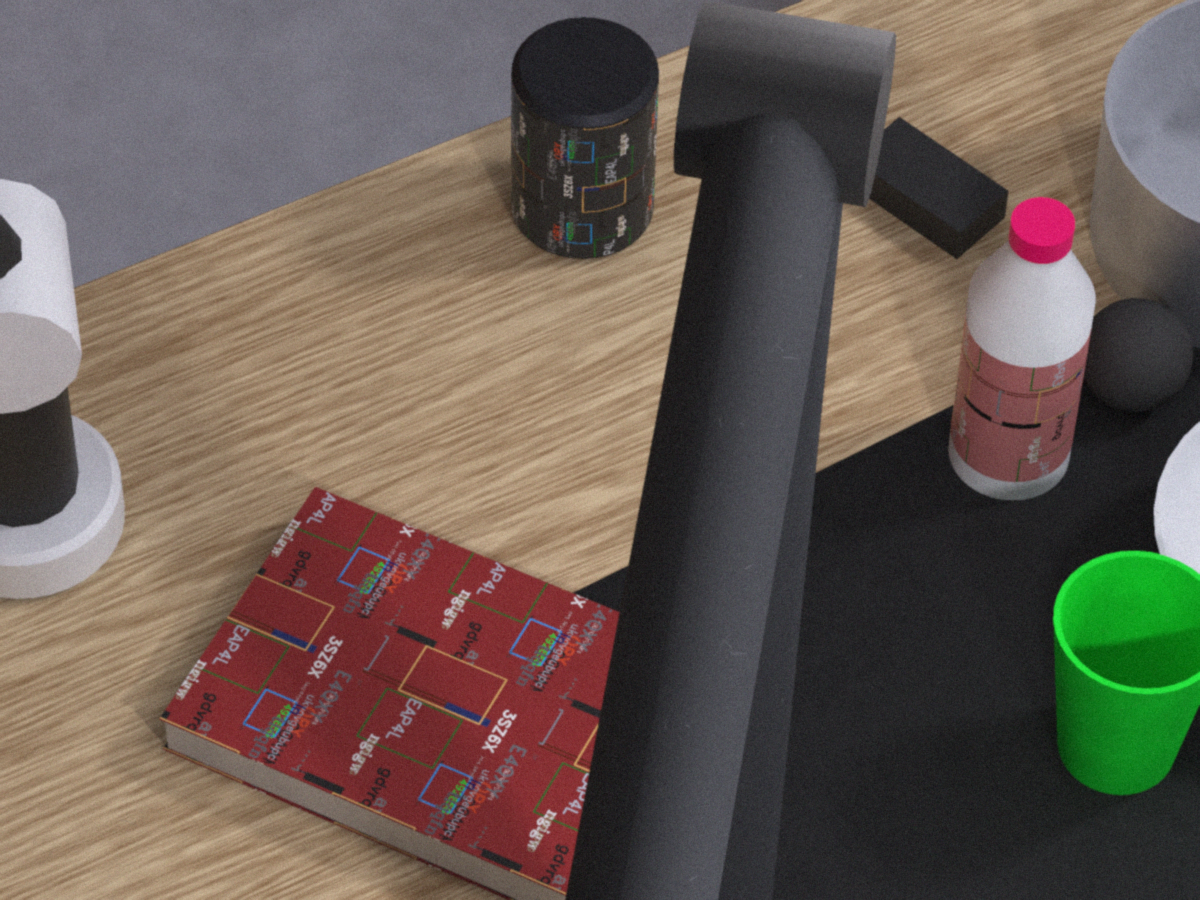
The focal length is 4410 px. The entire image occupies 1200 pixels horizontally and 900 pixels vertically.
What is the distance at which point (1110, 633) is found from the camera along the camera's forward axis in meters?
2.071

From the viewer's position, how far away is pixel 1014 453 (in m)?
2.149

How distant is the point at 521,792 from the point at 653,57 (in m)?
0.398

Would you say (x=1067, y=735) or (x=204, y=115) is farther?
(x=204, y=115)

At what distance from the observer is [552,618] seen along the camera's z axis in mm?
2100

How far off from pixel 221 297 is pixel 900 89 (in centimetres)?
38.2

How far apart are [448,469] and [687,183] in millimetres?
224

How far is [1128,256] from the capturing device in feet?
7.311

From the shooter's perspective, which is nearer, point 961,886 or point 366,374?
point 961,886

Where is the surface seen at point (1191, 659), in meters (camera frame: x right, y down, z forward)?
(0.276, 0.098, 2.054)

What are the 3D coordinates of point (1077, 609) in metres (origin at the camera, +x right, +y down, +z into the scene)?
(0.221, 0.074, 2.043)

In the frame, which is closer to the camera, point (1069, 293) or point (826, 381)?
point (1069, 293)

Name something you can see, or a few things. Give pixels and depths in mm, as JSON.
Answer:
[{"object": "can", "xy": [583, 137], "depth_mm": 2189}, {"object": "bottle", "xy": [1022, 358], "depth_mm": 2090}]

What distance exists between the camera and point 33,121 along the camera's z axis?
342.5cm

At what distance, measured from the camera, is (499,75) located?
3.462 m

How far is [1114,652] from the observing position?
2081mm

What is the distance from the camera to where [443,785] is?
80.39 inches

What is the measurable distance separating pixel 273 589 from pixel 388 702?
0.282ft
